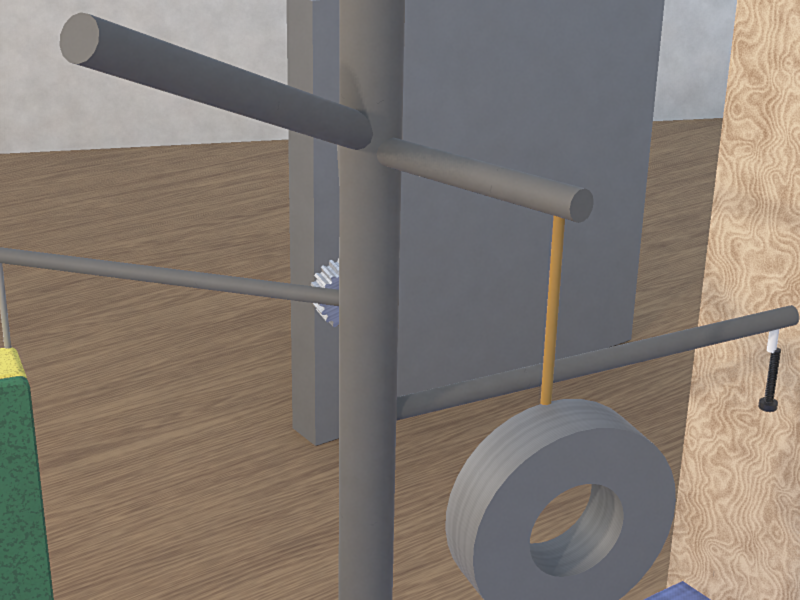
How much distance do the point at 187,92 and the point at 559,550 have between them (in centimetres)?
18.3

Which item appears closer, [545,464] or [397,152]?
[545,464]

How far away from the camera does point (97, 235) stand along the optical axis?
10.104ft

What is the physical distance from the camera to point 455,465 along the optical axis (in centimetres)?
219.8

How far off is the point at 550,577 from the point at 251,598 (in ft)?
4.966

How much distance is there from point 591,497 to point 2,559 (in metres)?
0.227

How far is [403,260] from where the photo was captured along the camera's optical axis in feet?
7.259

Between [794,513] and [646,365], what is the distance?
181.1 cm

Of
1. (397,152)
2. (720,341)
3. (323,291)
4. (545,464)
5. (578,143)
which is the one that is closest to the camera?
(545,464)

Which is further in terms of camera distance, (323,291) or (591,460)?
(323,291)

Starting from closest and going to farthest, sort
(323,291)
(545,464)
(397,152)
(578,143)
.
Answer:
(545,464), (397,152), (323,291), (578,143)

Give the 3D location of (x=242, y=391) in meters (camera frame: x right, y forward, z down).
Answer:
(-0.279, 2.414, 0.162)

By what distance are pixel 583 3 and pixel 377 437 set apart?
1.881 m

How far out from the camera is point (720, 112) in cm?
402.7

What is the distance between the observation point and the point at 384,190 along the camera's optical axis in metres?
0.440

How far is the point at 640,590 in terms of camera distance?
1.901m

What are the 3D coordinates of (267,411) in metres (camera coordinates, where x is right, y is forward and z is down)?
(-0.228, 2.349, 0.192)

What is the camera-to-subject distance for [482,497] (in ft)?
1.287

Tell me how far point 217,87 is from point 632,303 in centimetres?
228.9

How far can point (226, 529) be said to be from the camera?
6.622 feet

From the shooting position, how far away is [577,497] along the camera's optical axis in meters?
2.118

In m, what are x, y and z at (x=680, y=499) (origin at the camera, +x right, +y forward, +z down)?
(0.168, 0.816, 0.119)

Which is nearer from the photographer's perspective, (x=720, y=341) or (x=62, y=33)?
(x=62, y=33)
